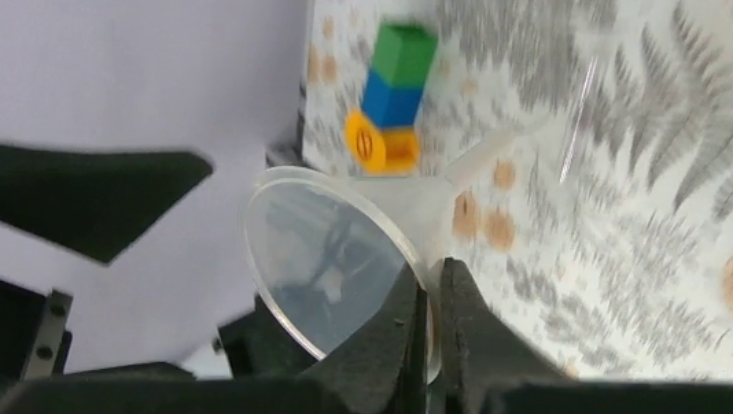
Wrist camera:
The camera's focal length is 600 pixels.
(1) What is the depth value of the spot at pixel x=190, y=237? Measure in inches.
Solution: 29.1
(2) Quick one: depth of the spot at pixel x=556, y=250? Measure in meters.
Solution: 0.354
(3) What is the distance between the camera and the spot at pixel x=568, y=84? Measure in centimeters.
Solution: 32.9
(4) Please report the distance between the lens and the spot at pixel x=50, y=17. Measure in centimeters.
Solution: 55.1
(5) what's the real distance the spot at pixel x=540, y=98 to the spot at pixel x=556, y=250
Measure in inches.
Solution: 3.7
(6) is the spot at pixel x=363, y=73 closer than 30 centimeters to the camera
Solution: No.
